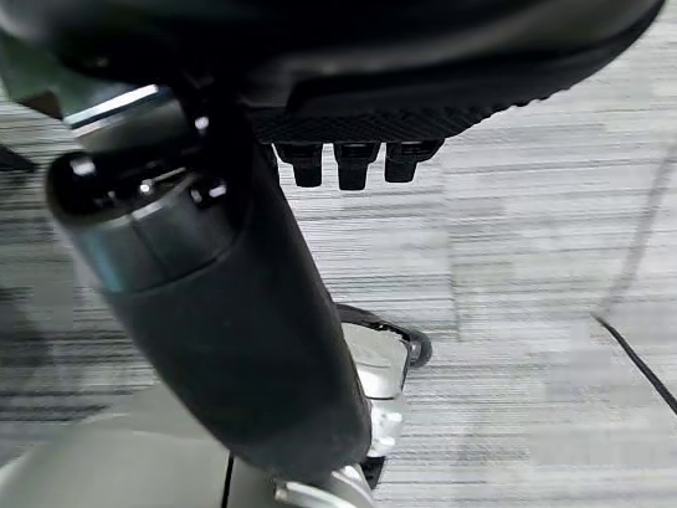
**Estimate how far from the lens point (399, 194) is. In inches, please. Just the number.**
25.8

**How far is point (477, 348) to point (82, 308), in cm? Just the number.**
67.3

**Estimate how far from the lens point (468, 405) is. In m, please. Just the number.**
0.586

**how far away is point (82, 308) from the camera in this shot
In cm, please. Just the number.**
64.7

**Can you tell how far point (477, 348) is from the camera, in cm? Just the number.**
60.1

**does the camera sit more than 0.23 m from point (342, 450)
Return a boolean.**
False

